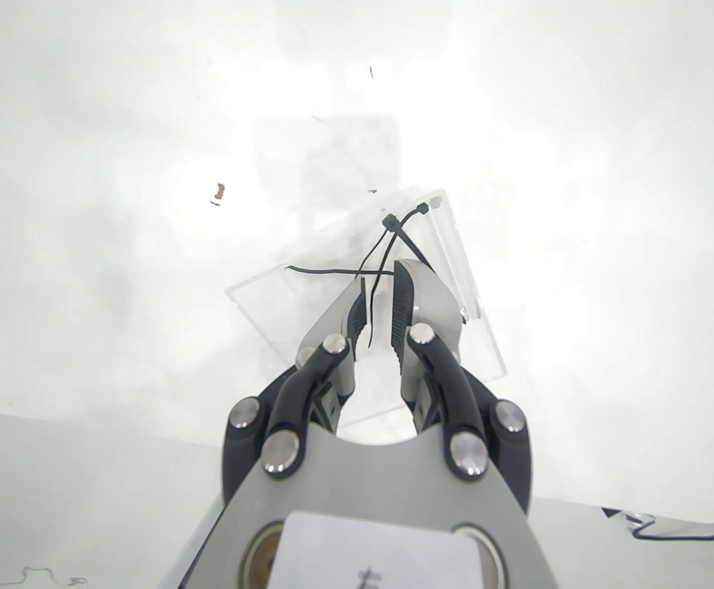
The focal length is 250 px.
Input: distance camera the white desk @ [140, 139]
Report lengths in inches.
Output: 4.5 inches
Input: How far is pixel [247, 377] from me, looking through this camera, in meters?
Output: 0.181 meters
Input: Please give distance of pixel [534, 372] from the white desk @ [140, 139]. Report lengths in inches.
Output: 10.5 inches
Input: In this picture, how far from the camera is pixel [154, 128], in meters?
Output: 0.113 meters
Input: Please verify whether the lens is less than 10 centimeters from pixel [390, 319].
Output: no
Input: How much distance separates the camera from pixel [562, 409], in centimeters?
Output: 19.3 centimeters
